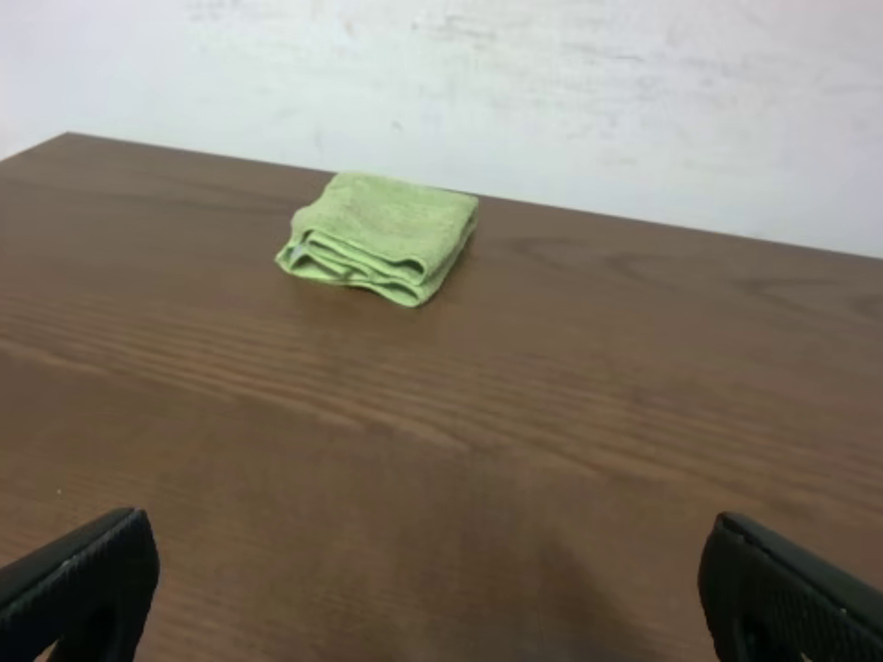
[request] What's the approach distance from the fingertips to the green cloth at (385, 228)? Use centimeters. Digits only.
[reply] 38.7
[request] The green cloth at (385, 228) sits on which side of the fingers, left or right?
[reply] left
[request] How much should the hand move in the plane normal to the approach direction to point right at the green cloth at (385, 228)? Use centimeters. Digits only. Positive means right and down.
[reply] [-3.1, 6.2]
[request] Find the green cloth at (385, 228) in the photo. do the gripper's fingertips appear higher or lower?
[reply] lower
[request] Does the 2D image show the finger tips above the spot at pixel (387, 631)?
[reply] yes
